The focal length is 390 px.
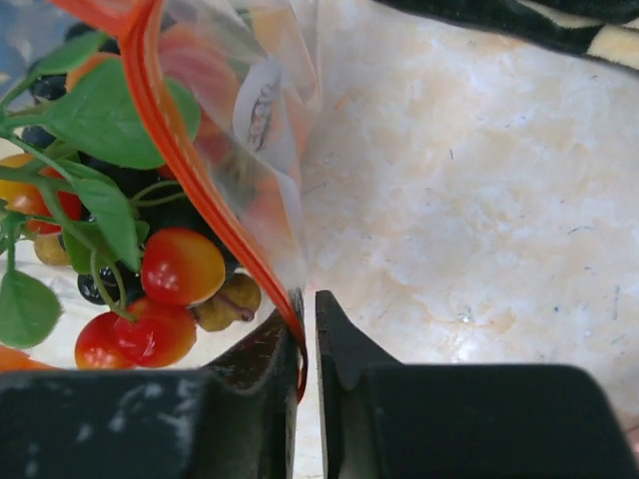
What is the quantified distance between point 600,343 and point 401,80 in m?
0.235

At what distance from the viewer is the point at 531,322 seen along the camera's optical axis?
276mm

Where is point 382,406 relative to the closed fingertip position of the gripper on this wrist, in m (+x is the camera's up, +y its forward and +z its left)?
(0.006, -0.114, -0.009)

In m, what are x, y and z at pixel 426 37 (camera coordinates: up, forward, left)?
(0.153, 0.290, -0.080)

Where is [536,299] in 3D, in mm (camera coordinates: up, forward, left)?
(-41, 276, -154)

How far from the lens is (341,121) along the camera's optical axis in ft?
0.979

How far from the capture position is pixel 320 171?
0.984ft

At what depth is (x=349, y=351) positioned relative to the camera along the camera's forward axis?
8.8 centimetres

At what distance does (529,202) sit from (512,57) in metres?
0.106

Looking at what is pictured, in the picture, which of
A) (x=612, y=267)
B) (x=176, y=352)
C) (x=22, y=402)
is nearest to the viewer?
(x=22, y=402)

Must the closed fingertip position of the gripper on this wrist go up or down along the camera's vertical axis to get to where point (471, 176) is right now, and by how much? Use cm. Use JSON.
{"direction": "up", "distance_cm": 6.9}

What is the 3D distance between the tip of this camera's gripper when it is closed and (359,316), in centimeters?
15.3

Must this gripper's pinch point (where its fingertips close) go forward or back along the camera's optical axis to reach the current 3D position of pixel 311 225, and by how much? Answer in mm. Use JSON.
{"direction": "forward", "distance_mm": 152}

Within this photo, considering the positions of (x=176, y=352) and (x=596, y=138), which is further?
(x=596, y=138)

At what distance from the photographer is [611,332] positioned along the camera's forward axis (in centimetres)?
26.8

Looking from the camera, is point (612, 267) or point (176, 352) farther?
point (612, 267)

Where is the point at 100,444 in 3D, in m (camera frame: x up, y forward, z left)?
(-0.016, 0.030, 0.017)

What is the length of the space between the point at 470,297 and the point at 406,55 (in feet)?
0.611

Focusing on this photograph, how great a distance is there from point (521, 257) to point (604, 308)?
0.213 ft

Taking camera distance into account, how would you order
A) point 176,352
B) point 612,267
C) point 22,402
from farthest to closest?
1. point 612,267
2. point 176,352
3. point 22,402

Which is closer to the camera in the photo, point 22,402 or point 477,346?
point 22,402

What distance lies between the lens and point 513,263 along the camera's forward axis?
0.913 ft

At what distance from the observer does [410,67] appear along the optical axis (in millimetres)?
291

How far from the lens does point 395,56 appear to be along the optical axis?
293 mm

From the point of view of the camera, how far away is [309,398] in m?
0.299

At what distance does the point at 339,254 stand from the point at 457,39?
0.597 feet

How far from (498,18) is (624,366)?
258mm
